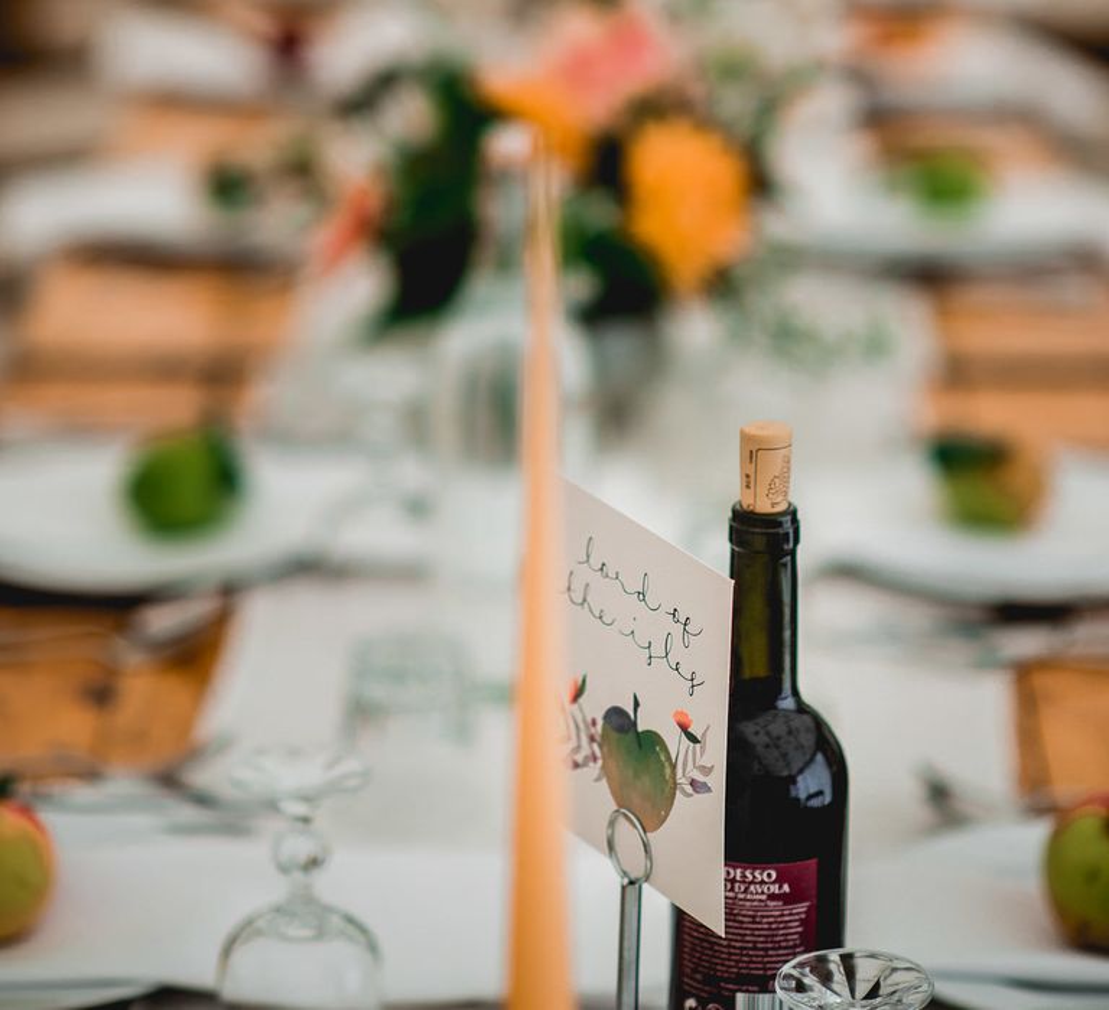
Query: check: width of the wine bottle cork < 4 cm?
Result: yep
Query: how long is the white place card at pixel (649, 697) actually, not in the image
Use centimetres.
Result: 17.3 cm
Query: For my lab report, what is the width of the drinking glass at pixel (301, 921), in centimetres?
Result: 6.1 cm
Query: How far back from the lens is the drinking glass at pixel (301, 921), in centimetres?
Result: 125.4 cm
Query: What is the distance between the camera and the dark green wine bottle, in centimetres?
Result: 117.3 cm
